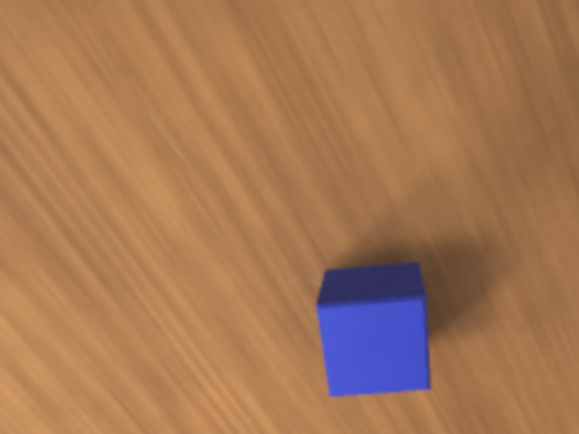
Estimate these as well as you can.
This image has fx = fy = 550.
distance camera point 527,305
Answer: It's roughly 20.3 cm from the lens.
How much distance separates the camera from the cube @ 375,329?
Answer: 17.7 cm or so.
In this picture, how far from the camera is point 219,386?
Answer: 23.3 cm.
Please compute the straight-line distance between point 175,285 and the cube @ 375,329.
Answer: They're about 8.7 cm apart.
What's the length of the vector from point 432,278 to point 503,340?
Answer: Somewhere around 4.1 cm.
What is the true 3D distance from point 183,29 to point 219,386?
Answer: About 13.5 cm.
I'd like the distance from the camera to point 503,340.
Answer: Estimated at 20.8 cm.
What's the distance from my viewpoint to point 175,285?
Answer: About 22.4 cm from the camera.
